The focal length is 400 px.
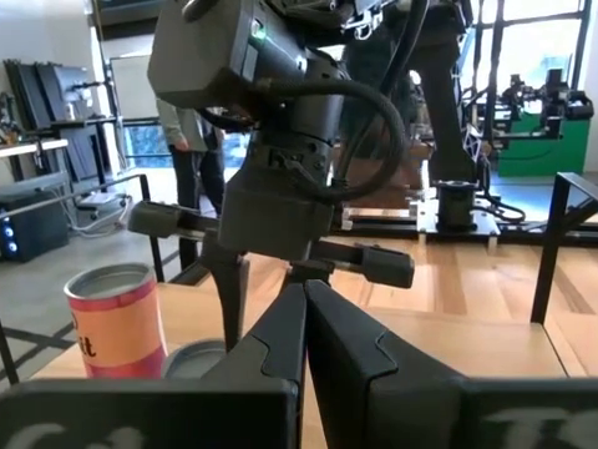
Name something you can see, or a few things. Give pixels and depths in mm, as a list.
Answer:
- red-orange can (117, 327): 276 mm

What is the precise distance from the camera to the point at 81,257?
2.964 meters

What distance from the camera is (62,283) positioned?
2538 mm

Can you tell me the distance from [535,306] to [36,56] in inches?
186.77

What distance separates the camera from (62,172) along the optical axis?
125.96 inches

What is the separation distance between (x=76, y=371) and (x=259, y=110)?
0.268 m

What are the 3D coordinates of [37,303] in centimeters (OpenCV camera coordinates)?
(-156.8, 47.6, 228.1)

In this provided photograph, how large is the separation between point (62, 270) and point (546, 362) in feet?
10.074

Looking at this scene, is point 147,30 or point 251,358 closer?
point 251,358

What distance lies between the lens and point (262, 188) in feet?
0.692

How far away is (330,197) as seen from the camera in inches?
8.38

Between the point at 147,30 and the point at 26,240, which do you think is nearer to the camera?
the point at 26,240

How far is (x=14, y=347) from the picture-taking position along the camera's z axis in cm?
184.3

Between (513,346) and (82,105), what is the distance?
4390 millimetres

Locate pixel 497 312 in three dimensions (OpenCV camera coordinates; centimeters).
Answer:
(23.0, 10.3, 48.8)

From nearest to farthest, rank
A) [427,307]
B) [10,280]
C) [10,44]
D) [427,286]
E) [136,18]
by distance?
[427,307]
[427,286]
[10,280]
[10,44]
[136,18]

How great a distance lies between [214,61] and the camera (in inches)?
7.35

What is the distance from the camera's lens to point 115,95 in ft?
13.044
